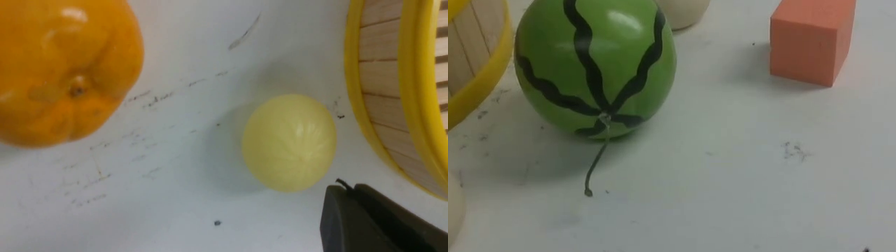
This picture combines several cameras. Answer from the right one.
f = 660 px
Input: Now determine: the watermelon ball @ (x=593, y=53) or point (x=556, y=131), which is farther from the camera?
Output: Point (x=556, y=131), I'd say.
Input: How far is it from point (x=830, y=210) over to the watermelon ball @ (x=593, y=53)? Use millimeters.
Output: Approximately 117 millimeters.
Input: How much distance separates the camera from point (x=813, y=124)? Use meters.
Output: Its depth is about 0.312 meters.
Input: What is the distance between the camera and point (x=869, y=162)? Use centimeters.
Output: The camera is 28.8 centimeters from point (x=869, y=162).
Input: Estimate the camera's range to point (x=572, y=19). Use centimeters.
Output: I'd say 27.2 centimeters.
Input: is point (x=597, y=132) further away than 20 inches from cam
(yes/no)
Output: No.
